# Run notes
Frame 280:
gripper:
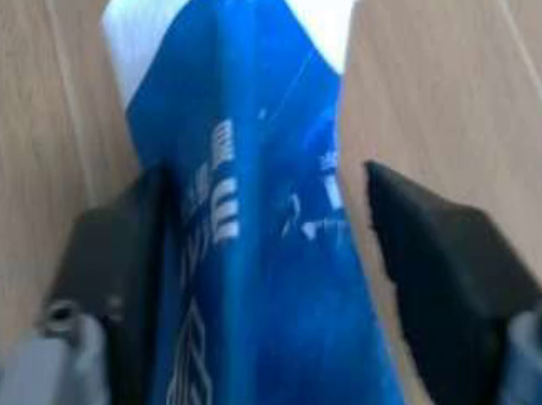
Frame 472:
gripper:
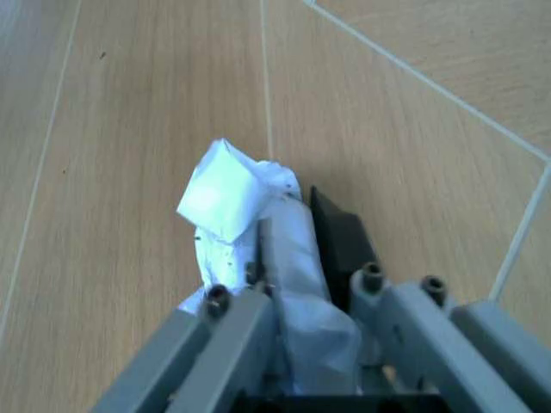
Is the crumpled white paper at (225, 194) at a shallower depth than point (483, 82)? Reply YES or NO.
YES.
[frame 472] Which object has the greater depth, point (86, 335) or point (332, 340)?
Point (86, 335), it's more distant.
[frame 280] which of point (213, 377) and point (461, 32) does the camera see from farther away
I think point (461, 32).
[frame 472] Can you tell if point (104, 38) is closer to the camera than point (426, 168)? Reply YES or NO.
NO.
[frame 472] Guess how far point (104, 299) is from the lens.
The depth is 6 inches.
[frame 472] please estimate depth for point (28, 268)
Depth: 6 inches.
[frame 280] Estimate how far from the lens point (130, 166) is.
About 6 inches from the camera.
